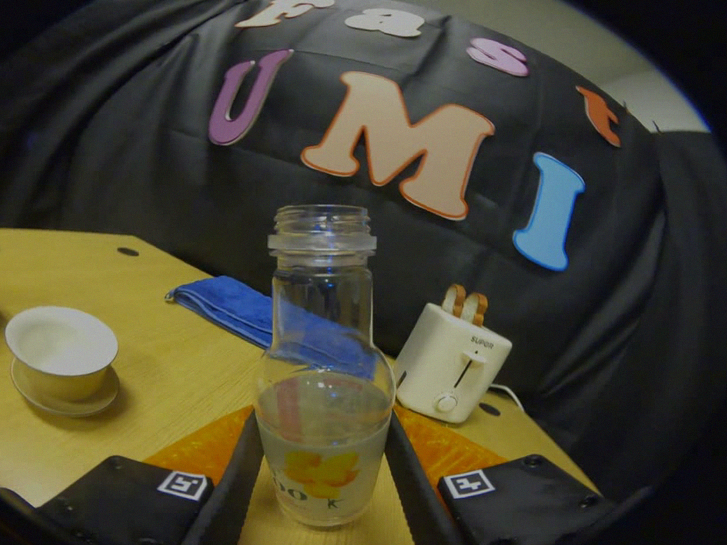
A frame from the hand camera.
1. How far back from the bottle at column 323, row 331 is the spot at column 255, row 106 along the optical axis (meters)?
roughly 0.373 m
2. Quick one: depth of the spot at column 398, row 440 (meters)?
roughly 0.097 m
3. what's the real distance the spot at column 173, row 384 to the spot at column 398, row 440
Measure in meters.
roughly 0.238 m
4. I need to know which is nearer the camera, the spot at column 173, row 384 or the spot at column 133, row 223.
the spot at column 173, row 384
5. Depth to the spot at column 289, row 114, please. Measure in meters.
roughly 0.530 m
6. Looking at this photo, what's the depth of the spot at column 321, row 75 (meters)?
roughly 0.516 m
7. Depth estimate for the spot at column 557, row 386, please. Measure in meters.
roughly 0.561 m
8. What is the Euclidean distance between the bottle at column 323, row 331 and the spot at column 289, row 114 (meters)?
roughly 0.630 m
